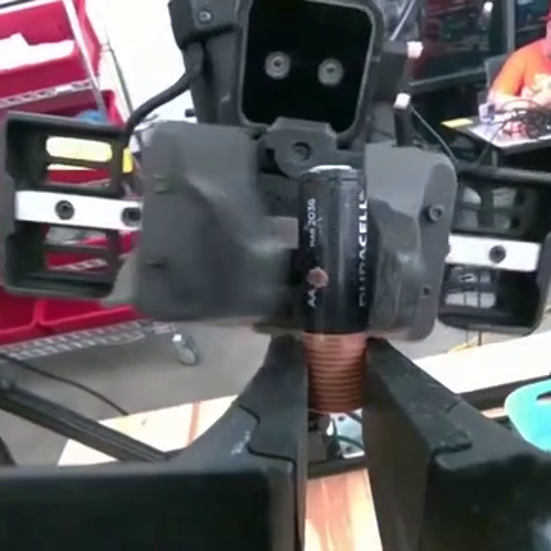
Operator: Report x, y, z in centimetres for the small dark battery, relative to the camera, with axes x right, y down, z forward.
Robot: 0.9, -0.9, 10.4
